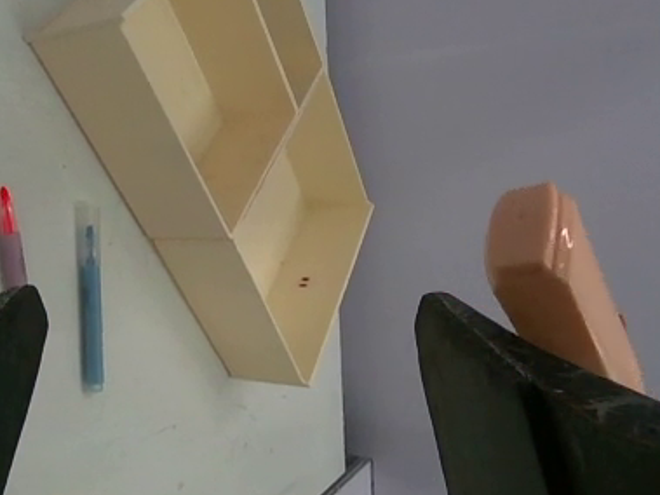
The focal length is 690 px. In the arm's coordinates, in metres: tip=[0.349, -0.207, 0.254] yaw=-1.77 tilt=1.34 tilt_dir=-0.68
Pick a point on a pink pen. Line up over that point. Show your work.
Pink pen: at (11, 255)
Where the gripper would land: (227, 304)
Error right in the image ≈ 0.142 m (measured in the arm's xy plane; from this camera angle, the point appears left of the landing spot)
Error up in the image ≈ 0.038 m
Image right, in the arm's axes = (cos(yaw), sin(yaw)) = (cos(-1.77), sin(-1.77)) = (-0.198, -0.980)
Image up, in the arm's axes = (-sin(yaw), cos(yaw)) = (0.980, -0.198)
Move = error right × image right + error up × image up = 0.142 × (-0.198, -0.980) + 0.038 × (0.980, -0.198) = (0.009, -0.147) m
Goal = tip + move = (0.349, -0.207) + (0.009, -0.147) = (0.358, -0.354) m
Length of the move = √(0.009² + (-0.147)²) = 0.147 m
Lined up before the move (within 0.02 m)? 0.147 ≥ 0.02, so no
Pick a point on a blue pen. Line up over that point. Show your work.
Blue pen: at (87, 255)
Where the gripper would land: (227, 304)
Error right in the image ≈ 0.206 m (measured in the arm's xy plane; from this camera angle, the point appears left of the landing spot)
Error up in the image ≈ 0.045 m
Image right, in the arm's axes = (cos(yaw), sin(yaw)) = (cos(-1.77), sin(-1.77)) = (-0.198, -0.980)
Image up, in the arm's axes = (-sin(yaw), cos(yaw)) = (0.980, -0.198)
Move = error right × image right + error up × image up = 0.206 × (-0.198, -0.980) + 0.045 × (0.980, -0.198) = (0.003, -0.211) m
Goal = tip + move = (0.349, -0.207) + (0.003, -0.211) = (0.352, -0.418) m
Length of the move = √(0.003² + (-0.211)²) = 0.211 m
Lined up before the move (within 0.02 m)? 0.211 ≥ 0.02, so no
